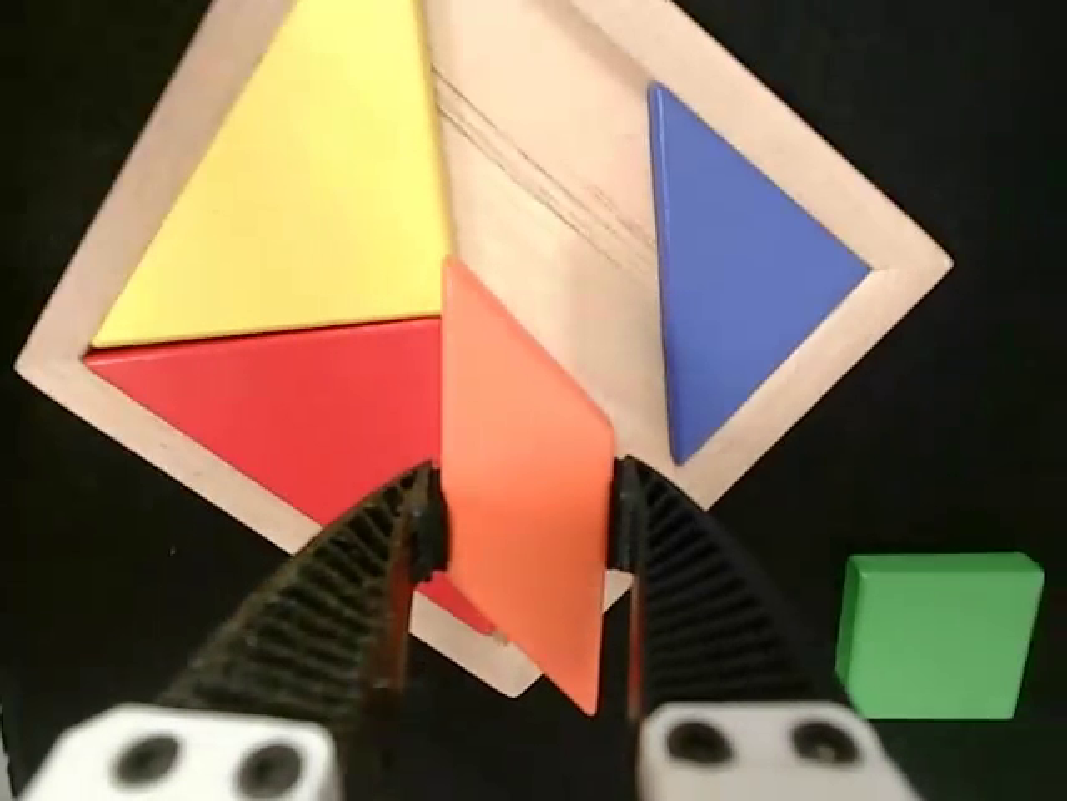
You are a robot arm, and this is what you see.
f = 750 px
Before I do anything, I need to know how wide the green square is. Use centimeters. Format: JSON -> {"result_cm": 3.7}
please estimate depth for the green square
Use centimeters. Format: JSON -> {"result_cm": 15.2}
